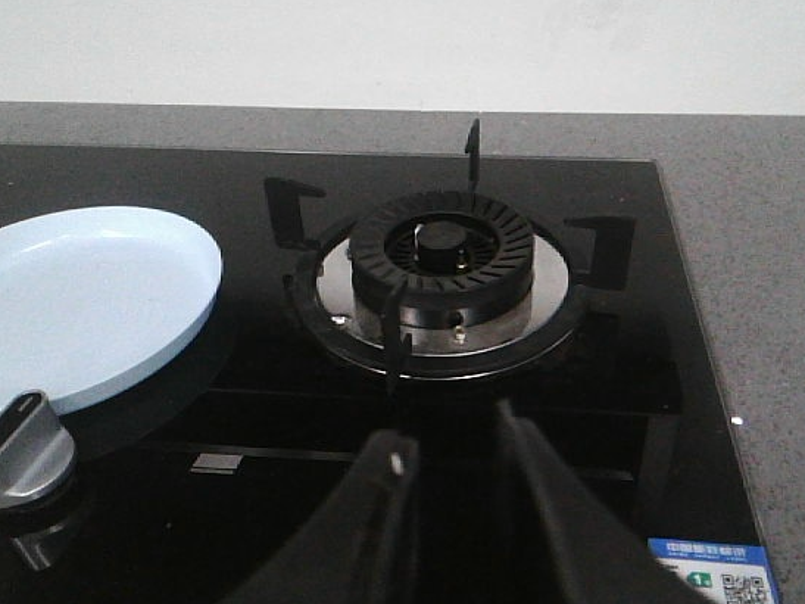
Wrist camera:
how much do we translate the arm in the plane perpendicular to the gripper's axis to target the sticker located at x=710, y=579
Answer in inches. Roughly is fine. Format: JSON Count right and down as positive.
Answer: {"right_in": 4, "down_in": 5}
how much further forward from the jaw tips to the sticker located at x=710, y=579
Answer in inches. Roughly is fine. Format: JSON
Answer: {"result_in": 5}
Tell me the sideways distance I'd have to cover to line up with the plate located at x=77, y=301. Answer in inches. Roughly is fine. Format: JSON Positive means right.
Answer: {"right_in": -9}
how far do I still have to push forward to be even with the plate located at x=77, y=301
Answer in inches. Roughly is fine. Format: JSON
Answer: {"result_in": 12}
